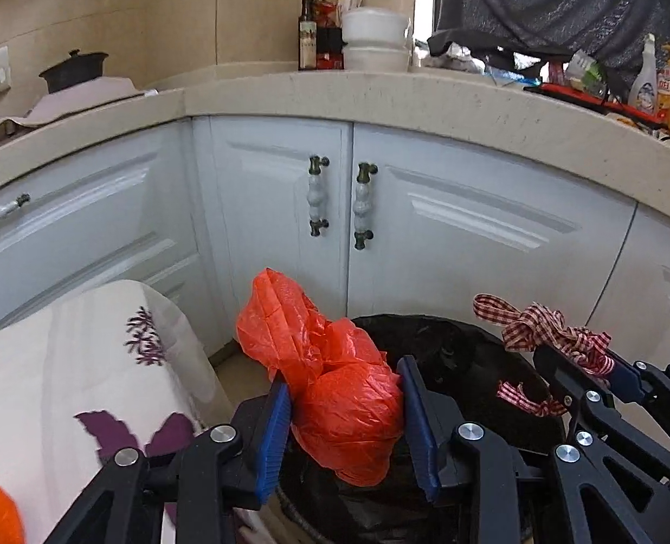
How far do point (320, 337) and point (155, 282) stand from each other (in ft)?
2.221

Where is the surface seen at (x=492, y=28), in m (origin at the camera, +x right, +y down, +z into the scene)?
(0.411, -0.662, 0.638)

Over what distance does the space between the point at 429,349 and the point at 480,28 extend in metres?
0.862

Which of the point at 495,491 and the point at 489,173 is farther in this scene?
the point at 489,173

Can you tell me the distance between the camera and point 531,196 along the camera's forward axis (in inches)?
11.46

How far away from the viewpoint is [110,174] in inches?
19.62

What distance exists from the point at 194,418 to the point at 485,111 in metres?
0.341

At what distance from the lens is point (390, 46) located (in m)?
0.681

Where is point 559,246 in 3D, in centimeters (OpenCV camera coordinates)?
(23.6, -3.0, 29.3)

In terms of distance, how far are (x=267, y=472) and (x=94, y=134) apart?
2.011 feet

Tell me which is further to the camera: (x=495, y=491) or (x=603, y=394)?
(x=603, y=394)

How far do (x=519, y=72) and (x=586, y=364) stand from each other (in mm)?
794

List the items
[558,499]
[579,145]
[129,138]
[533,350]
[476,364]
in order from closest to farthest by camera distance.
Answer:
[558,499] → [533,350] → [579,145] → [476,364] → [129,138]

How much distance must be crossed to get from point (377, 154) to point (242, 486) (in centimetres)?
38.5

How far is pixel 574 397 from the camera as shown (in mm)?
104

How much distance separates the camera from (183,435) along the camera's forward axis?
16.3 cm

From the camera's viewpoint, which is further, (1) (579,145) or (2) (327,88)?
(2) (327,88)

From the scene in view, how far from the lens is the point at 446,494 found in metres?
0.060

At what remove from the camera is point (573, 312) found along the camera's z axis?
12.05 inches

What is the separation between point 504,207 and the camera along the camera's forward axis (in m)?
0.317

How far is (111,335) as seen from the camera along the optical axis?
0.228 meters

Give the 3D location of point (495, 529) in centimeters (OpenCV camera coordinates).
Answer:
(2.9, 4.7, 4.2)

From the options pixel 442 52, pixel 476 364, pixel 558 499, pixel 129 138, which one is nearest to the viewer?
pixel 558 499
